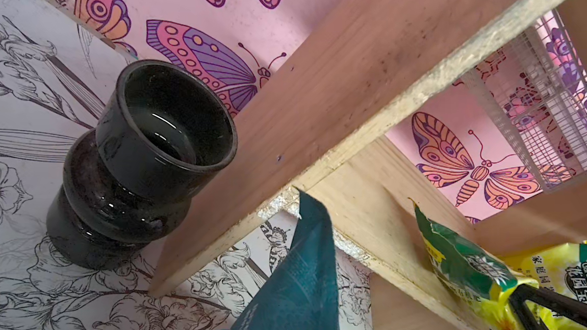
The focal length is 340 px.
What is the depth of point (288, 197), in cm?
23.6
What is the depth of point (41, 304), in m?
0.288
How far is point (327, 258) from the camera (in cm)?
12.8
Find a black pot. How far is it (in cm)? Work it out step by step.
Pixel: (160, 121)
Edge pixels: (78, 264), (199, 81)
Span in pixels = √((199 − 78)² + (264 − 81)²) = 219 px
Physical span ≈ 18.9 cm
Distance = focal length × physical span ÷ span in pixels = 340 × 18.9 ÷ 219 = 29.3 cm
